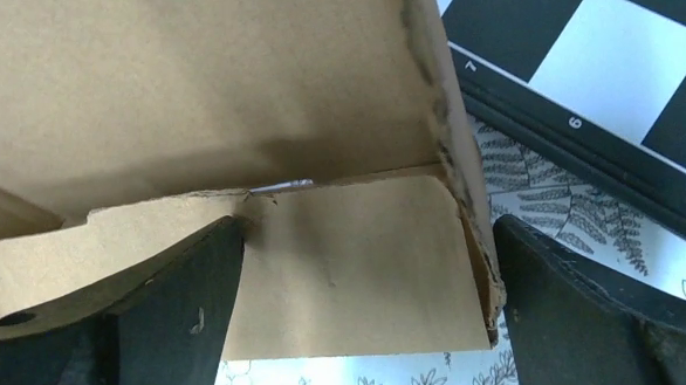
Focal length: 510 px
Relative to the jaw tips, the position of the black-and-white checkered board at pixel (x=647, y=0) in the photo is higher.
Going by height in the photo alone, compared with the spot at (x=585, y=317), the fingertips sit higher.
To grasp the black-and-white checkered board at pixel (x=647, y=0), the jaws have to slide right.
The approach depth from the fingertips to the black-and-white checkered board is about 2 in.
